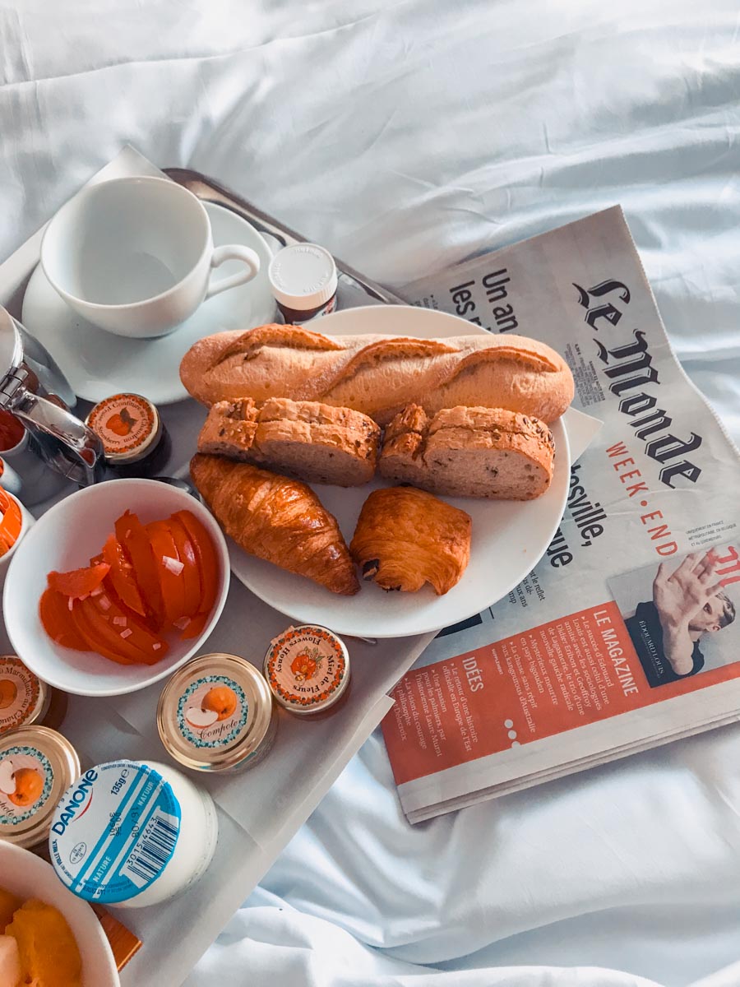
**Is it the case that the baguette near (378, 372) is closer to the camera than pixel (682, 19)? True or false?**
true

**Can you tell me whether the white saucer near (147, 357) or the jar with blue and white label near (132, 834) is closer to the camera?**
The jar with blue and white label sits closer.

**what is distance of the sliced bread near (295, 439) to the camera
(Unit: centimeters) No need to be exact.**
Roughly 65 cm.

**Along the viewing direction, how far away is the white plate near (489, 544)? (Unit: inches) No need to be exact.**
It's roughly 27 in from the lens.

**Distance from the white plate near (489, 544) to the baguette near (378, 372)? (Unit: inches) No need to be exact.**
roughly 5 in

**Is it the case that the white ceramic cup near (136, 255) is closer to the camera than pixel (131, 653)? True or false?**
false

